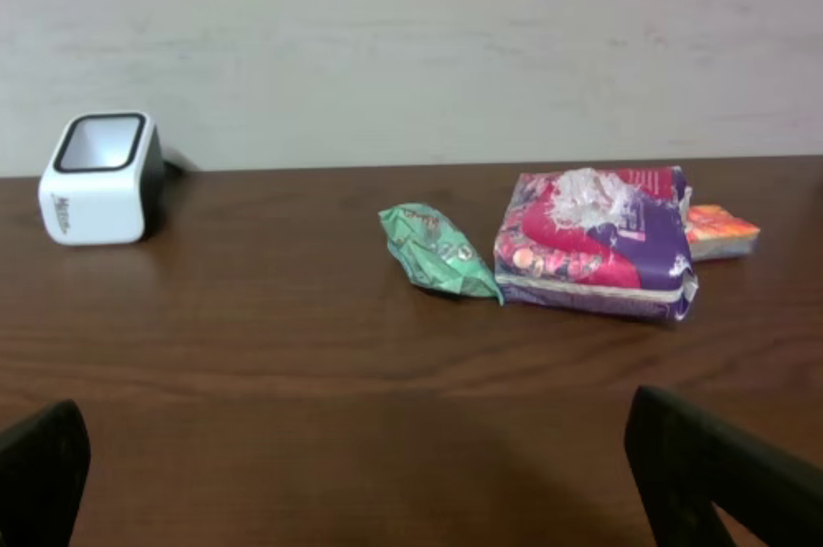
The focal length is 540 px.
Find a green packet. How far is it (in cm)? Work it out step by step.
Pixel: (434, 251)
Endpoints: (411, 280), (466, 239)
Size in pixels = √((466 - 411)² + (280 - 239)²) = 69 px
True size ≈ 5.0 cm
Depth = focal length × true size / size in pixels = 540 × 5.0 / 69 = 39.1 cm
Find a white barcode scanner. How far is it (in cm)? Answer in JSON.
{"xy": [104, 175], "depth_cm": 45.3}
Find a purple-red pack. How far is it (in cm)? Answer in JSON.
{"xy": [591, 244], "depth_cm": 35.9}
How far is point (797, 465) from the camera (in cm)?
6.7
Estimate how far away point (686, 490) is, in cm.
8.1
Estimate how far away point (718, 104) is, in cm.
57.8
